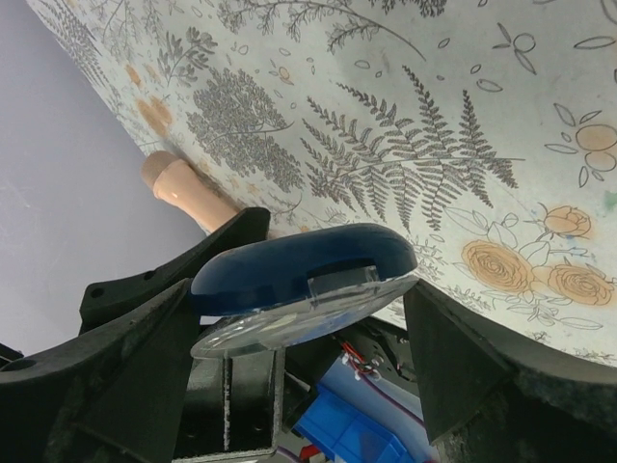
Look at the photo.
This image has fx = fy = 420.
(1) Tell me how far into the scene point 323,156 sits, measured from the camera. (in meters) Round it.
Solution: approx. 0.27 meters
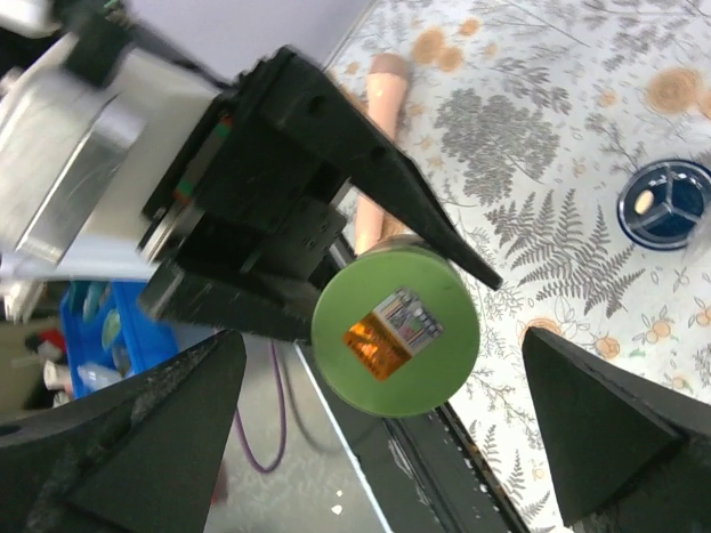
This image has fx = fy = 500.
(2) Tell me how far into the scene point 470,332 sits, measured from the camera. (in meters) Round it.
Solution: approx. 0.14 meters
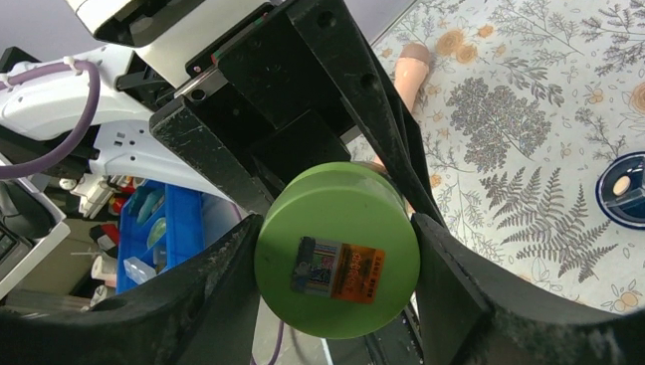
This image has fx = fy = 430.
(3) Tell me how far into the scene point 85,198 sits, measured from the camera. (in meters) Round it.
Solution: approx. 1.42 meters
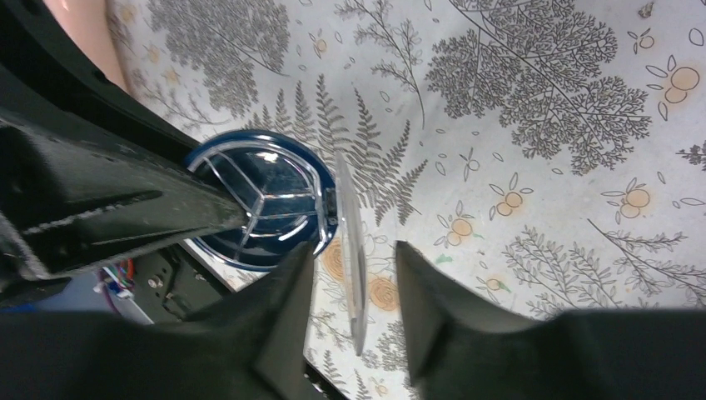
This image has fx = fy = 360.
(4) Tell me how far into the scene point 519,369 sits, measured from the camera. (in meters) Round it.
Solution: approx. 0.04 meters
